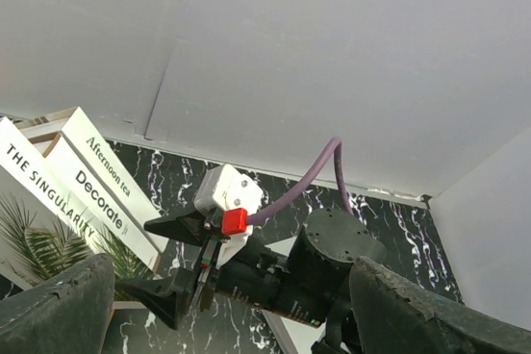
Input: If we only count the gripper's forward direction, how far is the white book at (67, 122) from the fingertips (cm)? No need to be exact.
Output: 27
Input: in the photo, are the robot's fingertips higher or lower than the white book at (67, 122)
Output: lower
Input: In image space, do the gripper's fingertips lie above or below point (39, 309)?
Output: above
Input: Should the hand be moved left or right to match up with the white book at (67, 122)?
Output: left
